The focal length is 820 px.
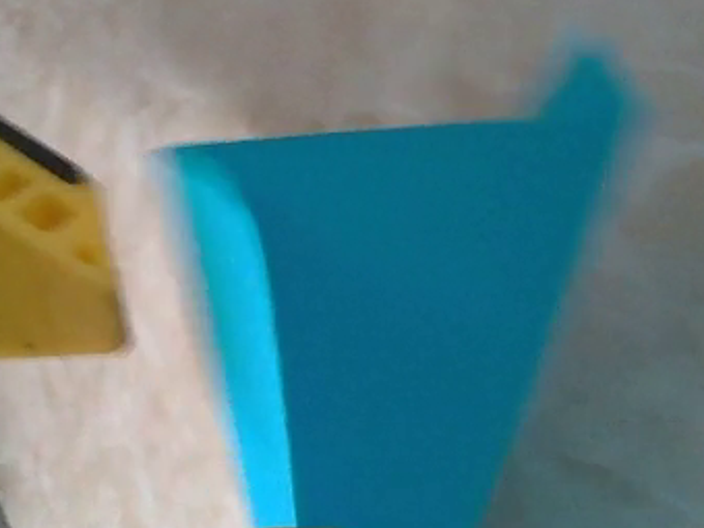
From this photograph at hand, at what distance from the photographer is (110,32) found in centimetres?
38.6

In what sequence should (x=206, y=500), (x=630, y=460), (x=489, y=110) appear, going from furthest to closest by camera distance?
1. (x=206, y=500)
2. (x=489, y=110)
3. (x=630, y=460)

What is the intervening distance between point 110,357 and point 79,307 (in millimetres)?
201

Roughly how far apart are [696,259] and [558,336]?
3.4 cm

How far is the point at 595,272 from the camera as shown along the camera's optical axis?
6.66 inches

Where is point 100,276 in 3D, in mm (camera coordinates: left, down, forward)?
(50, 2, 157)

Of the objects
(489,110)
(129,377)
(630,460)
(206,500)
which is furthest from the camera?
(129,377)

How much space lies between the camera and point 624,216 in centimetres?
16.5

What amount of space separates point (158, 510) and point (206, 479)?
40 millimetres

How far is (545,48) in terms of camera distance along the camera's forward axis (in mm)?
183

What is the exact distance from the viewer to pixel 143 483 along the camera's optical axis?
1.054 feet

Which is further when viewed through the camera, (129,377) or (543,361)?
(129,377)

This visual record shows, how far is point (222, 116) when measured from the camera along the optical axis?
293 mm

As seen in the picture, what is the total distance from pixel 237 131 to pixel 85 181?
0.369 feet

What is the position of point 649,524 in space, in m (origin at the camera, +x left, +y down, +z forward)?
(-0.055, 0.049, 0.156)

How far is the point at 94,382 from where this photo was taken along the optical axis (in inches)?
14.46

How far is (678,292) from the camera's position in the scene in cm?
15.5

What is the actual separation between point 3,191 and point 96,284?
0.04m

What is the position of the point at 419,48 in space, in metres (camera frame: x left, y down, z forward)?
(-0.017, -0.056, 0.214)

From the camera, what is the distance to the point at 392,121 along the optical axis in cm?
22.1

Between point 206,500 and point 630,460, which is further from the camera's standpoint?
point 206,500

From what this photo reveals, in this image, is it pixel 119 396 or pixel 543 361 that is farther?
pixel 119 396

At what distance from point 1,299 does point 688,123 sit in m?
0.15
